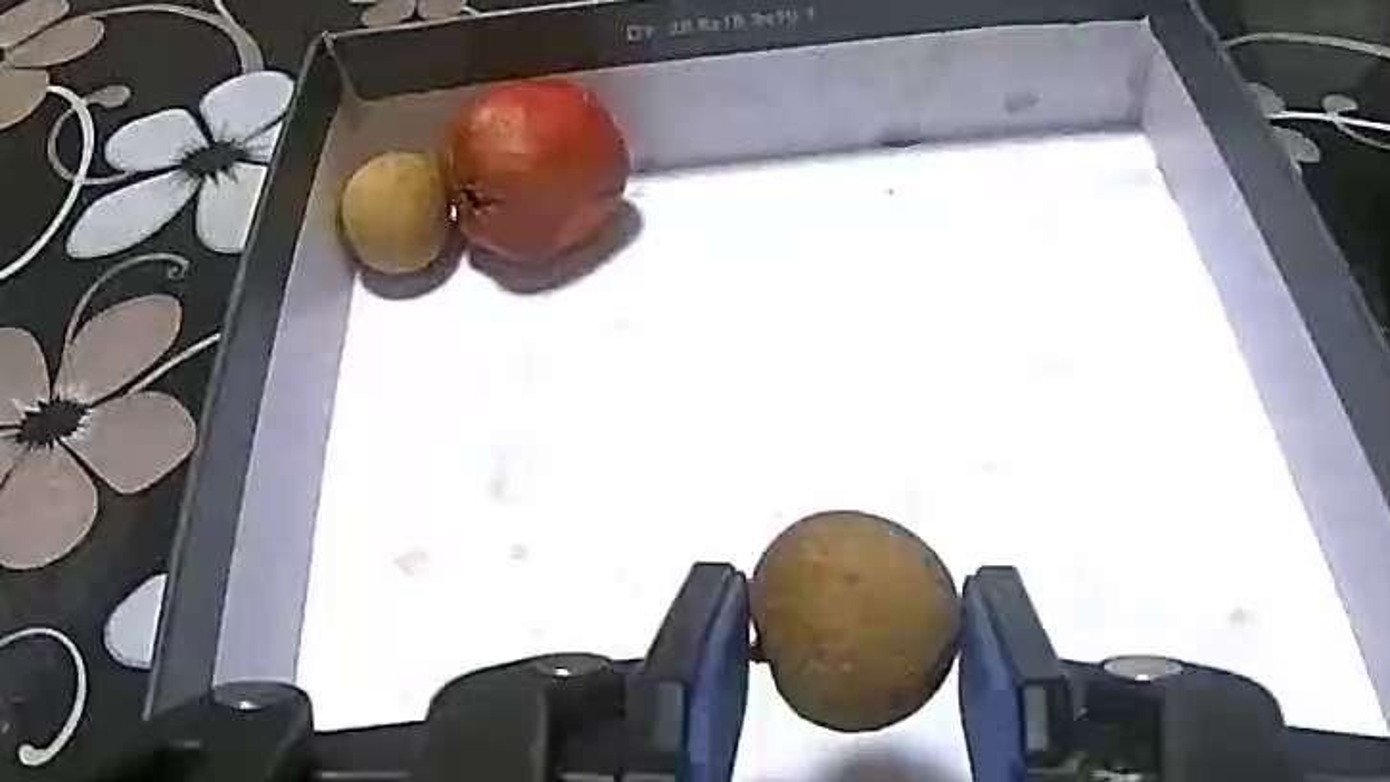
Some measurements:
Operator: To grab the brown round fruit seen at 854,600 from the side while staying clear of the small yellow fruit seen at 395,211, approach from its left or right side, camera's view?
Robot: right
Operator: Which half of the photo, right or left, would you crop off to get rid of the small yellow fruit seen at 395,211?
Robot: left
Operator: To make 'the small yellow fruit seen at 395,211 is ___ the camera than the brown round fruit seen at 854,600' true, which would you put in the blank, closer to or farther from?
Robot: farther from
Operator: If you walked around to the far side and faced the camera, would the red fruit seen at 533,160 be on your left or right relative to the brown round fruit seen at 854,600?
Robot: right
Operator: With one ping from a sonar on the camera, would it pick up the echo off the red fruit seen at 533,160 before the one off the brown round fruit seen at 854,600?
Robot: no
